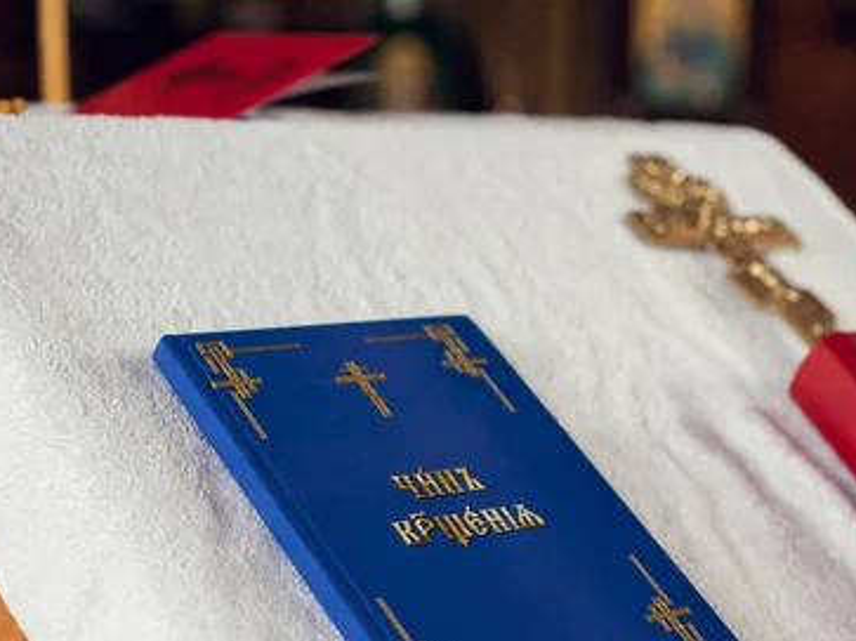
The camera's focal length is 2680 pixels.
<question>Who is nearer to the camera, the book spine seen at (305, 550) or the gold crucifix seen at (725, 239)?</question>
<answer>book spine</answer>
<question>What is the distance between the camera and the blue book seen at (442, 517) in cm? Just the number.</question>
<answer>119.8</answer>
